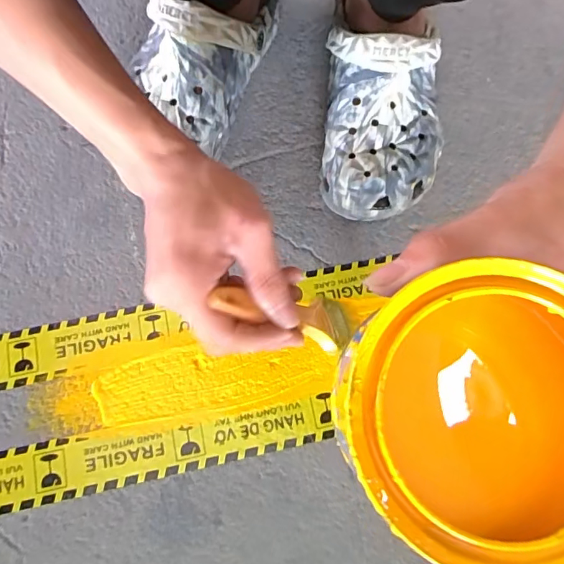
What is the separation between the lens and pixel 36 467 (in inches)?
14.75

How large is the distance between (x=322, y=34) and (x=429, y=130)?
0.167 m

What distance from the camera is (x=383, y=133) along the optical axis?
0.408m

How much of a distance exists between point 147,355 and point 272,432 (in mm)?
123

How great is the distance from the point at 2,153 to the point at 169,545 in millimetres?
378

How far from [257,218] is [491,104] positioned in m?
0.344

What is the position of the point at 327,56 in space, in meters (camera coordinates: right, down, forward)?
(0.046, -0.232, 0.488)

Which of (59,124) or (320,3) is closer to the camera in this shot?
(59,124)

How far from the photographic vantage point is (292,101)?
0.471 metres

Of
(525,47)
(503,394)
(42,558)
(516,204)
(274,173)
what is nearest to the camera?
(516,204)

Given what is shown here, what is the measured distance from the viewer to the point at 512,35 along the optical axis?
0.504 meters

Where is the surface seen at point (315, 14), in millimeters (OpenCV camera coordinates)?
(36, -282, 501)

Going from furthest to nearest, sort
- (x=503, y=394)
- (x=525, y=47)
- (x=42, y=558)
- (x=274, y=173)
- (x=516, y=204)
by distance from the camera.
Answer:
(x=525, y=47)
(x=274, y=173)
(x=42, y=558)
(x=503, y=394)
(x=516, y=204)

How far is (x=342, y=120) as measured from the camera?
40.9 cm

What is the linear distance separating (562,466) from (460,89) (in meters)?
0.392

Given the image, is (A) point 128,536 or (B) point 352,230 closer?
(A) point 128,536

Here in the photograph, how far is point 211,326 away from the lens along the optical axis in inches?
9.92

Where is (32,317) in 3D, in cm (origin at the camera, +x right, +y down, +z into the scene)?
(-21.4, 3.1, 40.7)

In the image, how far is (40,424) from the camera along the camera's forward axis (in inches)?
15.11

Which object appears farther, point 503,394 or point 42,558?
point 42,558

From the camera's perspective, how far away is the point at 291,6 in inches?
19.74

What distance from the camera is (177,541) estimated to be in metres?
0.365

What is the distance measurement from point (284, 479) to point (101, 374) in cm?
17.3
